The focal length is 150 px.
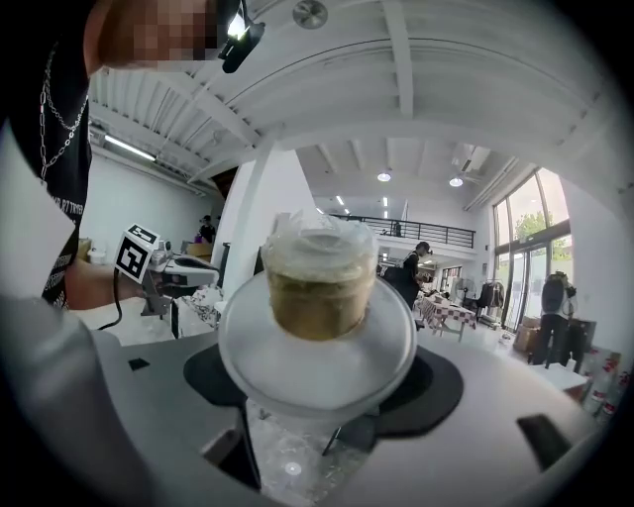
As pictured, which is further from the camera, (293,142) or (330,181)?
(330,181)

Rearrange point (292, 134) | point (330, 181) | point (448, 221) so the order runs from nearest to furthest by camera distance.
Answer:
1. point (292, 134)
2. point (448, 221)
3. point (330, 181)

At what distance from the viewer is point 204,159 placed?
8.186 ft

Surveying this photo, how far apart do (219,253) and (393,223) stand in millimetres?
6879

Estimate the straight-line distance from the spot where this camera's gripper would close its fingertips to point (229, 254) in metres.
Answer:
1.77

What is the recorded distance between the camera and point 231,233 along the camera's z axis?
7.303 ft

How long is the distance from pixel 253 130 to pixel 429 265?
26.793ft

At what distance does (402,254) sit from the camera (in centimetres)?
638.5

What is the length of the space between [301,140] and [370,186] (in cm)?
596.1

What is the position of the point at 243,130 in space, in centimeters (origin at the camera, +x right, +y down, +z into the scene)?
(-102.6, -165.9, 157.7)

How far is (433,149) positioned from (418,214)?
2.82m

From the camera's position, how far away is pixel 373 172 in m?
6.36

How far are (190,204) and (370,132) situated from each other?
4.88 metres

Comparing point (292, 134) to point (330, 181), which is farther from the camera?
point (330, 181)

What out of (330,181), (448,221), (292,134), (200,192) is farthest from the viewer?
(330,181)

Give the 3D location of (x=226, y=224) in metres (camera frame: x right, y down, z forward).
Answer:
(-1.469, -0.438, 2.148)

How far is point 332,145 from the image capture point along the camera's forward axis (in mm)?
5345

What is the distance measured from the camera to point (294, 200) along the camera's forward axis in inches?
137.04

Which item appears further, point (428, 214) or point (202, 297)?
point (428, 214)

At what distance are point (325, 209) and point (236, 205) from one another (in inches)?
244.44

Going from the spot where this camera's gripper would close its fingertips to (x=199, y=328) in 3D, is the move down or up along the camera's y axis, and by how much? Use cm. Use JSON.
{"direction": "down", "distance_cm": 76.6}

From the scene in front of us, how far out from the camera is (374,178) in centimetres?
642.8

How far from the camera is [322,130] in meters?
1.33

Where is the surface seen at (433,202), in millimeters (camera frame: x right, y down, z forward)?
(5076, -2178, 5481)

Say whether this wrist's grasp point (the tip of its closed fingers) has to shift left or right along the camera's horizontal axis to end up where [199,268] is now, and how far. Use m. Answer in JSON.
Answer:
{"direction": "left", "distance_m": 0.208}

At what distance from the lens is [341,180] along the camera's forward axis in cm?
701.4

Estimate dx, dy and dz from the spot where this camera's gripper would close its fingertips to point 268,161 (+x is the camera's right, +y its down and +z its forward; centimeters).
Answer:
(-58.2, -112.3, 147.0)
